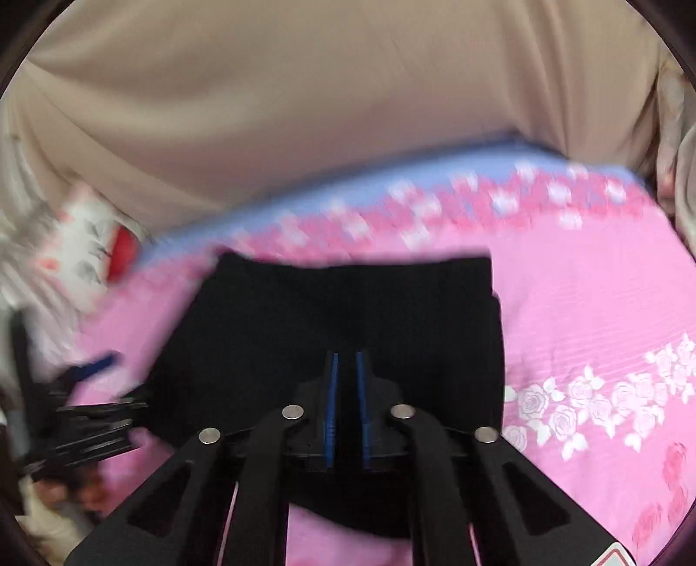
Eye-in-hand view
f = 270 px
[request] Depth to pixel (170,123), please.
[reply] Close to 259 mm.
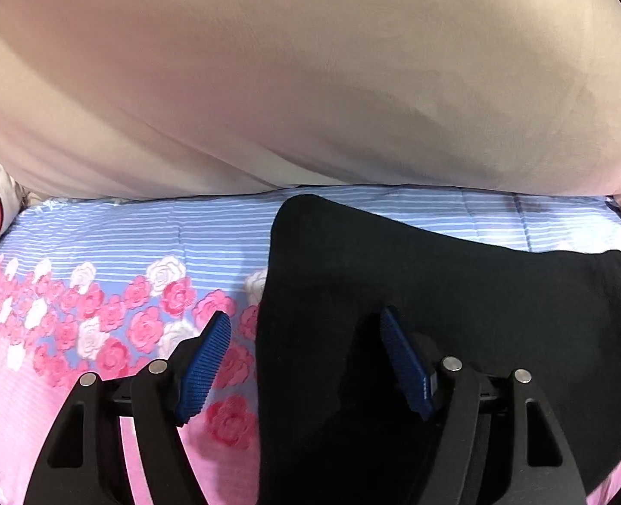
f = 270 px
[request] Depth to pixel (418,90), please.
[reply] Close to 95 mm.
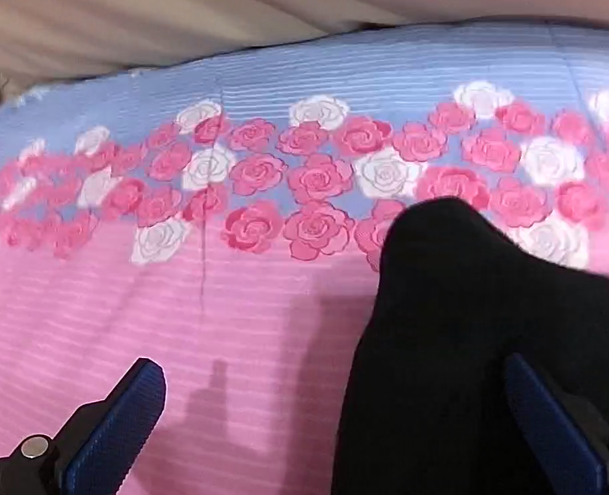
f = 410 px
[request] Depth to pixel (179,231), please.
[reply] Close to 204 mm.
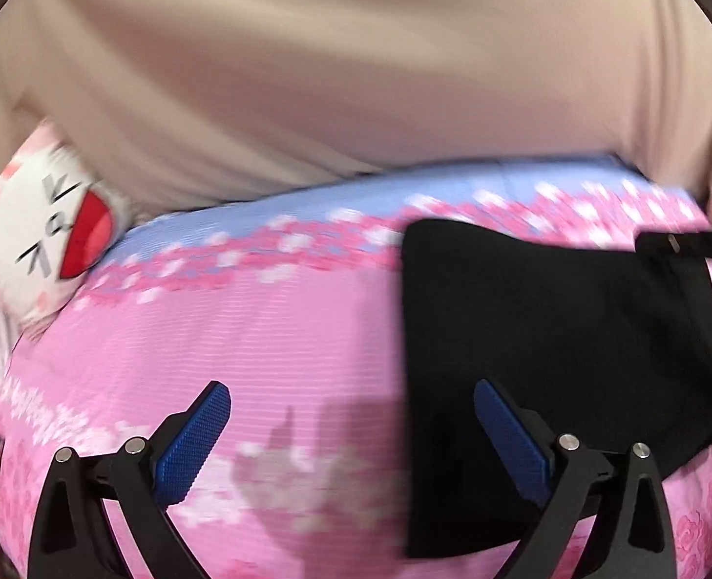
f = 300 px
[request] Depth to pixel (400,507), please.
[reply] Close to 135 mm.
